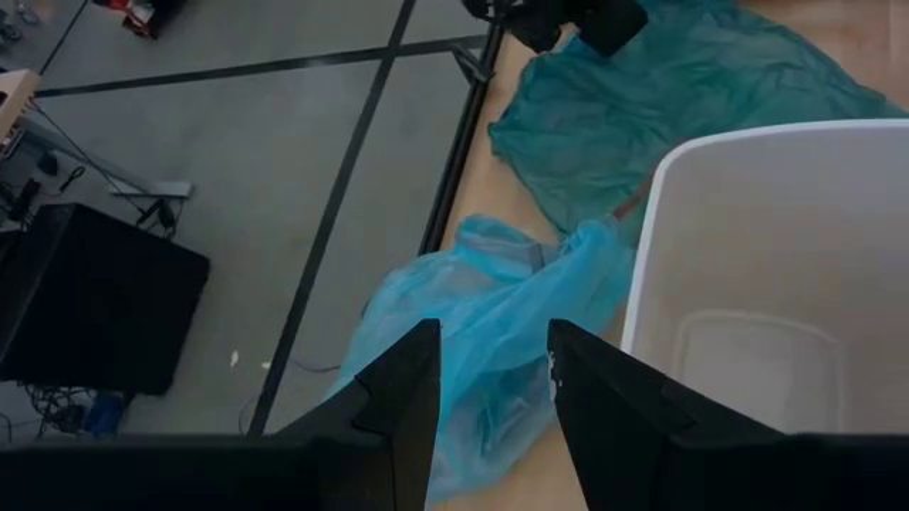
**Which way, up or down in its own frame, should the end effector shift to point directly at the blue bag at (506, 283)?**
For pointing at the blue bag at (506, 283), the required vertical shift in gripper coordinates is down.

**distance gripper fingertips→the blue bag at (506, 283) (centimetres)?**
The distance from the fingertips to the blue bag at (506, 283) is 31.5 cm.

